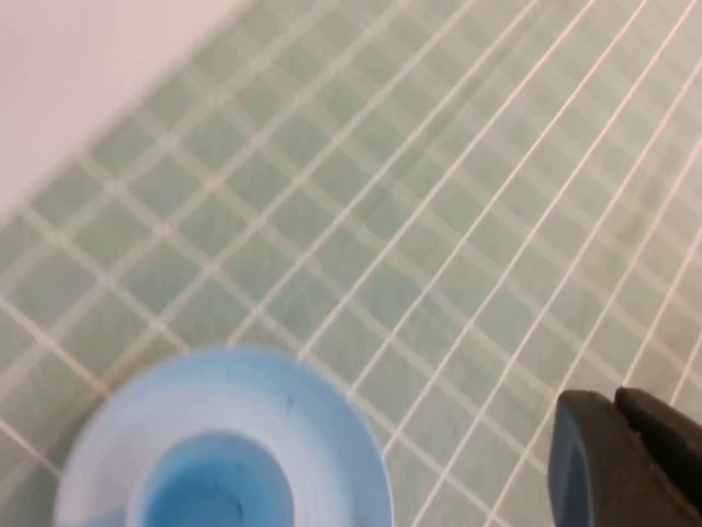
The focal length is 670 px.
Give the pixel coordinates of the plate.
330,429
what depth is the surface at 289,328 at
46.1 cm.
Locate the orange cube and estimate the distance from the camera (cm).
No orange cube in this image.
